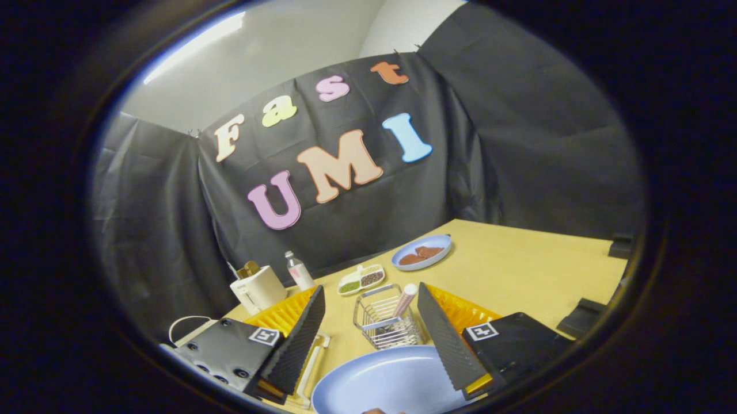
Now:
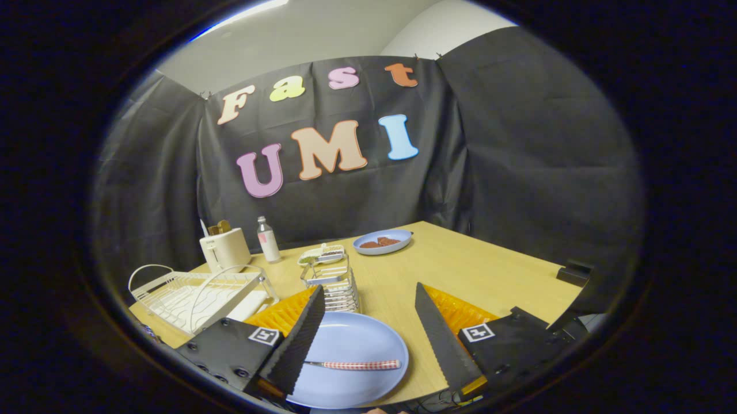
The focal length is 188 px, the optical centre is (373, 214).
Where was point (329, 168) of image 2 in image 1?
[345, 185]
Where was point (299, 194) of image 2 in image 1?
[320, 218]
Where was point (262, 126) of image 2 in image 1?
[264, 155]
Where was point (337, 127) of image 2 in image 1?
[342, 140]
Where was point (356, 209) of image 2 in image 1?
[384, 220]
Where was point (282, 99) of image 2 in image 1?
[276, 122]
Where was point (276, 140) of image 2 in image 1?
[283, 167]
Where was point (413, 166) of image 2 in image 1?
[430, 164]
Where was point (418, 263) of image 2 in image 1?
[467, 270]
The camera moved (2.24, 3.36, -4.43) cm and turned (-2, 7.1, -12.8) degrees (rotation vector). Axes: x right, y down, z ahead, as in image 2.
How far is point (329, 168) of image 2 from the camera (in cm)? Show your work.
In image 1: (345, 185)
Lens distortion: too large to triangulate
Depth: about 91.7 cm
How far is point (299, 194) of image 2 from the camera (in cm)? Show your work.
In image 1: (320, 218)
Lens distortion: small
Without the rotation = (320, 218) rotated by (2, -7.1, 12.8) degrees = (295, 196)
Parallax in x = 295 - 299 = -4 px, too small to triangulate
Depth: about 92.5 cm
